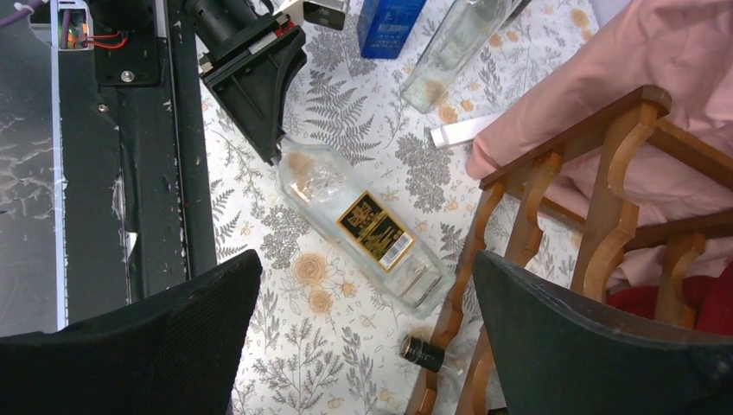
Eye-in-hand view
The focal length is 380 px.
Q: distance from camera to the bottle @ [327, 194]?
(1) 1156 millimeters (2) 639 millimeters (3) 2093 millimeters (4) 353 millimeters
A: 4
Q: Would you say the bottle @ [327, 194] is left or right of the gripper?
(1) right (2) left
A: 2
